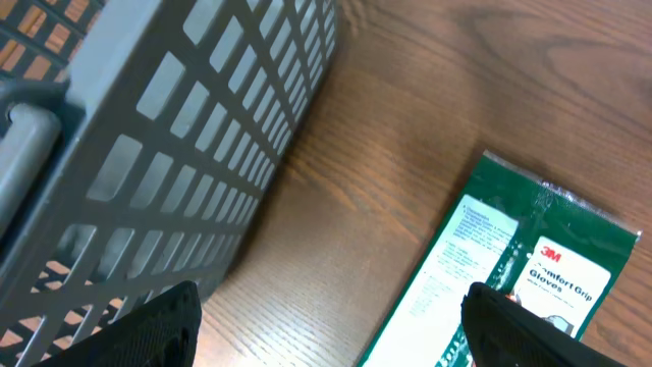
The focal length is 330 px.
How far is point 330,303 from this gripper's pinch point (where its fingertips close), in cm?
24.9

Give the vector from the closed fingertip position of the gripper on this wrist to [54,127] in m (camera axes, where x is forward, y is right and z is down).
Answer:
(0.007, -0.085, -0.051)

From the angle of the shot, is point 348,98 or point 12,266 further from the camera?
point 348,98

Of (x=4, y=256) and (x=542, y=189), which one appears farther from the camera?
(x=542, y=189)

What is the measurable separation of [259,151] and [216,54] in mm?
121

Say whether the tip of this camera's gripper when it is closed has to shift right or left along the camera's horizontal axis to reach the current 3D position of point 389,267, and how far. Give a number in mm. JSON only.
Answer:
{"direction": "right", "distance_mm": 62}

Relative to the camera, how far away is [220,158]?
211 millimetres

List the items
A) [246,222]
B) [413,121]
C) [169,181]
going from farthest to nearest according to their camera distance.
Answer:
[413,121], [246,222], [169,181]

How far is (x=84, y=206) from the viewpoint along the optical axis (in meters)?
0.122

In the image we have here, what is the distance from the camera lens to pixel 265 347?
1.077 feet

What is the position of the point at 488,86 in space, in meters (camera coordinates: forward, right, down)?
(0.356, 0.173, -0.106)

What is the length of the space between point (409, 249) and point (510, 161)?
13.8cm

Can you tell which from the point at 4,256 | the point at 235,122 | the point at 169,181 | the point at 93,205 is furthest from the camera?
the point at 235,122

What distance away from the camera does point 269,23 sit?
0.622ft

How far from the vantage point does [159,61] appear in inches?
4.87

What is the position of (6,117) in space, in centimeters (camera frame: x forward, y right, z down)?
(10.0, -9.8, -2.0)

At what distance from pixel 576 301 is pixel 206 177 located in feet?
0.985

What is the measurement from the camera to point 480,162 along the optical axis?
0.306m

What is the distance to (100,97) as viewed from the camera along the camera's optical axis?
0.357ft

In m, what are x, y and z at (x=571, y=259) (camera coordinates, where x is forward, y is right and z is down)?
(0.272, 0.201, 0.062)

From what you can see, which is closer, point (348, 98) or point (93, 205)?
point (93, 205)

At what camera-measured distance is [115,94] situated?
0.112m

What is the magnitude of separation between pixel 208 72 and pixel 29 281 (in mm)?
107

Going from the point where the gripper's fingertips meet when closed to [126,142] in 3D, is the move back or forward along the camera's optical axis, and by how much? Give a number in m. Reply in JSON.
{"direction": "forward", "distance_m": 0.033}

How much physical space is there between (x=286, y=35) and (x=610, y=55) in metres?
0.352

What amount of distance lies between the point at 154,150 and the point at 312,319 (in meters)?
0.244

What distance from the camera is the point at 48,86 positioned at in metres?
0.107
